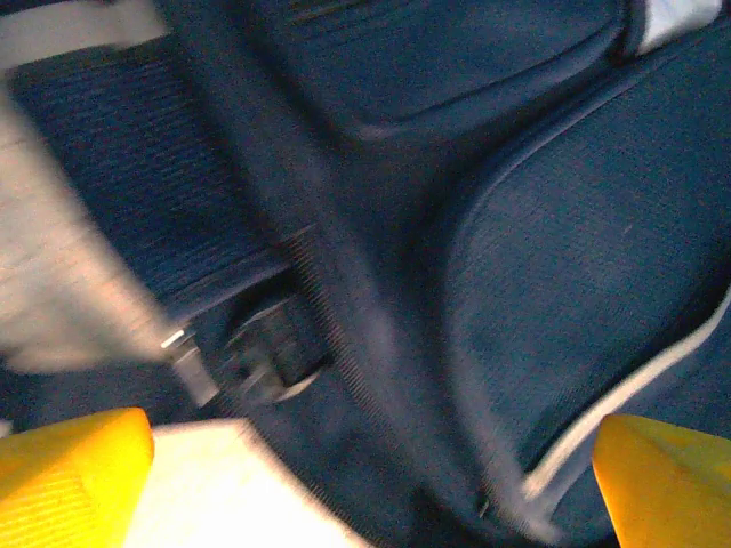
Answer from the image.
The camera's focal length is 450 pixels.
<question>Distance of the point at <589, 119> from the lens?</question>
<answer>149 mm</answer>
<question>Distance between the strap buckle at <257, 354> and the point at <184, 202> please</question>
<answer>49 mm</answer>
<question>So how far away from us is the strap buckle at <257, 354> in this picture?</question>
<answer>136 mm</answer>
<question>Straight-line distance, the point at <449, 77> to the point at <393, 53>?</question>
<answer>18 mm</answer>
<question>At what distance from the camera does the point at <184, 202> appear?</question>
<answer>121 mm</answer>
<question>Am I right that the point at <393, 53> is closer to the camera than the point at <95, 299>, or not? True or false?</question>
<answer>True</answer>
